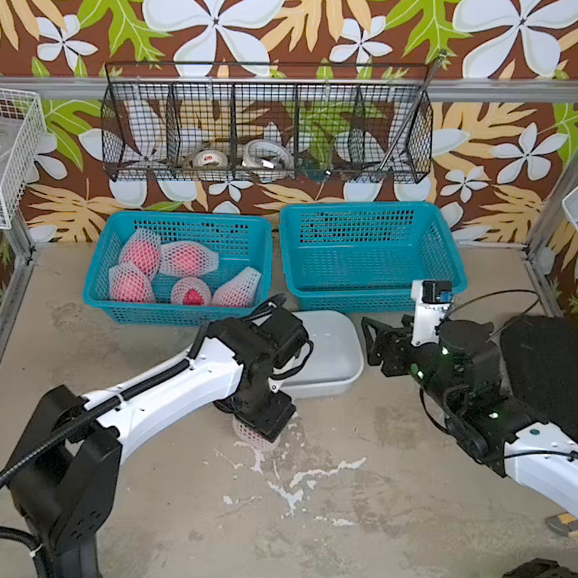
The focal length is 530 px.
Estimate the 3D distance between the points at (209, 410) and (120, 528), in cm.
24.4
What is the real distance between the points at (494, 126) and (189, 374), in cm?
82.2
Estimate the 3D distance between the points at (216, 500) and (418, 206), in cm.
75.9
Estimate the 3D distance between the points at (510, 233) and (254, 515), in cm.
88.0
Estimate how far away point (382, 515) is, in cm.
85.8
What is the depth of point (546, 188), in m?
1.15
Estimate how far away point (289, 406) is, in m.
0.77
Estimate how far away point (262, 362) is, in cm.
62.0
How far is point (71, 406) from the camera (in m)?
0.48
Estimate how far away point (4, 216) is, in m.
0.81
